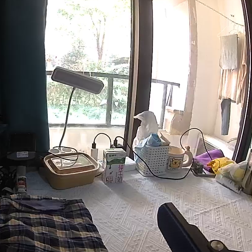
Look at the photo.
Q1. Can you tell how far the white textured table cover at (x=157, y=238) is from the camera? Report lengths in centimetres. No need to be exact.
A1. 35 cm

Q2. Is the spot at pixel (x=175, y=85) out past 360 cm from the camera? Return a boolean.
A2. False

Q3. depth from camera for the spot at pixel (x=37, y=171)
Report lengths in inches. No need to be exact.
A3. 22 in

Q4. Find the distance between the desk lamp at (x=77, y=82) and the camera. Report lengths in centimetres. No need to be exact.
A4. 52 cm

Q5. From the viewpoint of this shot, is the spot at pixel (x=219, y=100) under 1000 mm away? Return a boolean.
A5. False

